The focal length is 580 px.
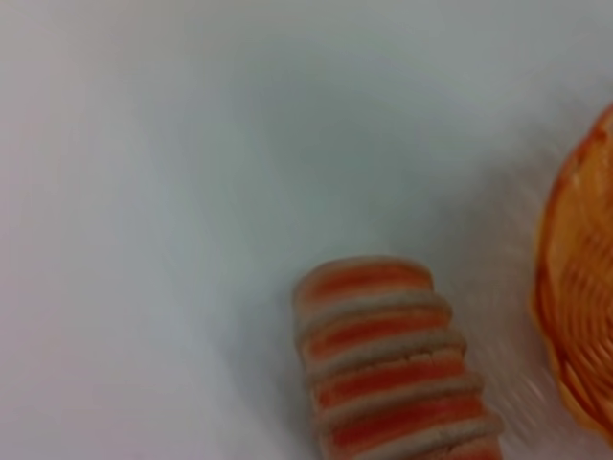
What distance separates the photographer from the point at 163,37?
276mm

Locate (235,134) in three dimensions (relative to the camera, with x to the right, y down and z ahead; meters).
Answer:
(-0.029, -0.044, 0.262)

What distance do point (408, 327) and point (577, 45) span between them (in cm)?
20.6

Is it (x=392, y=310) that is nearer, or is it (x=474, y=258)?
(x=392, y=310)

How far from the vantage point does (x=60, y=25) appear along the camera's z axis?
269 mm

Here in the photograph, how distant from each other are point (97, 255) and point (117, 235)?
11mm

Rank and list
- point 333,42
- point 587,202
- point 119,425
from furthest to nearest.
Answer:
1. point 333,42
2. point 587,202
3. point 119,425

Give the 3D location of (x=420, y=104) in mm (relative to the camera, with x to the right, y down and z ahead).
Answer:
(58, -62, 284)

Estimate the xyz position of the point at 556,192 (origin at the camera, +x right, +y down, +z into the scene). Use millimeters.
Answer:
(98, -16, 224)

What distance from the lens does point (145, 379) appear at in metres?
0.21

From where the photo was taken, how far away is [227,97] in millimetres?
268

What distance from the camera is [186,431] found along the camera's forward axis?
0.21m

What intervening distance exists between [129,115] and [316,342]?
0.425ft

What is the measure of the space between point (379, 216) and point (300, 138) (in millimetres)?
51

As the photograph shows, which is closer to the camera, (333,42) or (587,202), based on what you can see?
(587,202)

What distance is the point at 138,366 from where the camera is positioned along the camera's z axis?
0.21 metres

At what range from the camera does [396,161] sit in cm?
26.9

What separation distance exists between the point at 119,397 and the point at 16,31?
6.72 inches

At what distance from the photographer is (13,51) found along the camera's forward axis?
0.26 m

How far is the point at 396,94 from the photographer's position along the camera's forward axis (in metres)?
0.28

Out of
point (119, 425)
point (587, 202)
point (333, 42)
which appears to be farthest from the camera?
point (333, 42)

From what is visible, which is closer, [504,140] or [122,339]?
[122,339]

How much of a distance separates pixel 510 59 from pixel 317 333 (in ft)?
0.61
